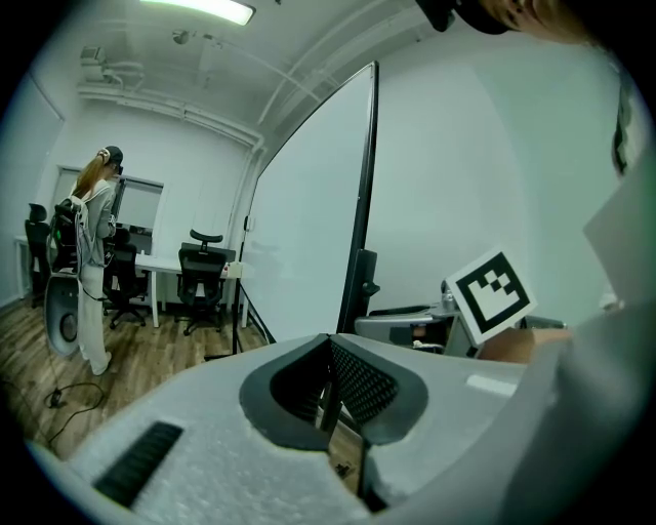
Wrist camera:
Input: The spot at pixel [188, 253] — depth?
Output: approx. 51 in
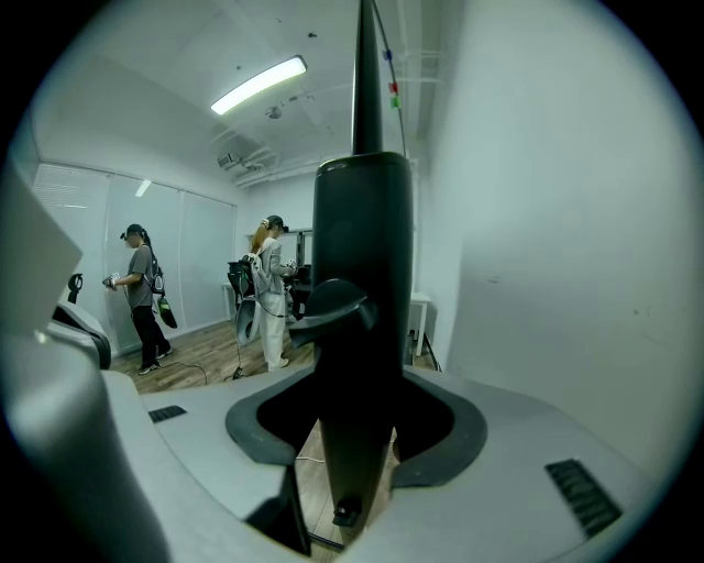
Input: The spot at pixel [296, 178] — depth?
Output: approx. 113 in
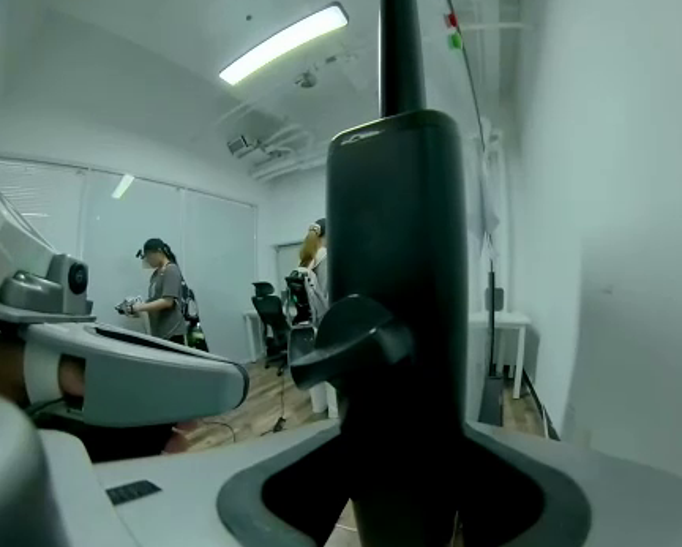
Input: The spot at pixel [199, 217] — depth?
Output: approx. 123 in
